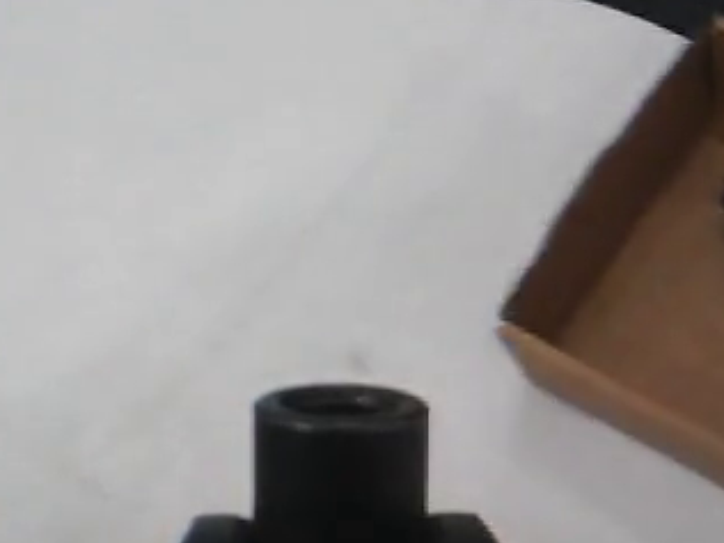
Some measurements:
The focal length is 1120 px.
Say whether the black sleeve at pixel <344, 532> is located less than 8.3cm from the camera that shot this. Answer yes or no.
no
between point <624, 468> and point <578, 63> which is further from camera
Point <578, 63> is deeper.
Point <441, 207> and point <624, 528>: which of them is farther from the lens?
Point <441, 207>, I'd say.
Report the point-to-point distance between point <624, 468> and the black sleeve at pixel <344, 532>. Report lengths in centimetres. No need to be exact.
Around 31cm, point to point.
